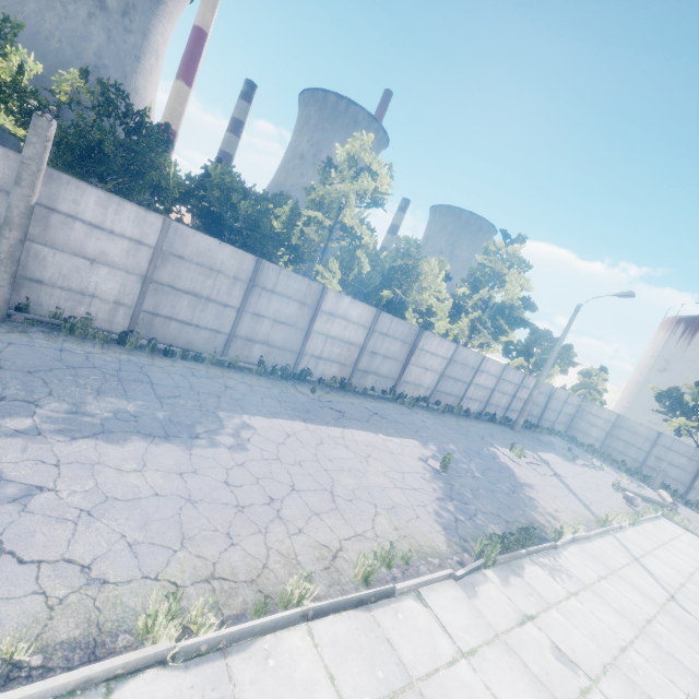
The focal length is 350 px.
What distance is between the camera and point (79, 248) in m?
9.18

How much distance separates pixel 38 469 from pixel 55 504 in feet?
2.41

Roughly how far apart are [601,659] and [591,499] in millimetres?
10994

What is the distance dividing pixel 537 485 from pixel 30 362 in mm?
15900

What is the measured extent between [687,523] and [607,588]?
13.4 m

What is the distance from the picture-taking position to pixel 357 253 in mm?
15031

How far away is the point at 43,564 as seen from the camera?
11.8ft

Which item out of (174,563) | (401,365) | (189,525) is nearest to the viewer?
(174,563)

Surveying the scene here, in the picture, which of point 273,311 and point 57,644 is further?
point 273,311

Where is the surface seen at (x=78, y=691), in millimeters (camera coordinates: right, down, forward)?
(-2170, 2738, 2795)

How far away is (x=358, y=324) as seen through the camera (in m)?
15.1

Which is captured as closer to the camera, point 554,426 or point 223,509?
point 223,509

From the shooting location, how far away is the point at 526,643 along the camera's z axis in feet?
17.4

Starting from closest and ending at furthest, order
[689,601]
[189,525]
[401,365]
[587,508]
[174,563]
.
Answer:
1. [174,563]
2. [189,525]
3. [689,601]
4. [587,508]
5. [401,365]

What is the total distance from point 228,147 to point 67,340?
8532 centimetres

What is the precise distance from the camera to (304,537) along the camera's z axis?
18.0 feet

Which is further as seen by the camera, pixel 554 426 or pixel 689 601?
pixel 554 426

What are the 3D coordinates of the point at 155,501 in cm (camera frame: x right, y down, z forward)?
(-275, 216, 496)

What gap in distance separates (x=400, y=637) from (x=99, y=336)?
378 inches

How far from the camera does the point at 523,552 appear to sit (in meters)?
7.67

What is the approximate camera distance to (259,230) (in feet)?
46.8

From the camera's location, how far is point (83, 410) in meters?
6.29

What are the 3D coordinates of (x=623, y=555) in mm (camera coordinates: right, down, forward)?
(8018, 6033, 10242)
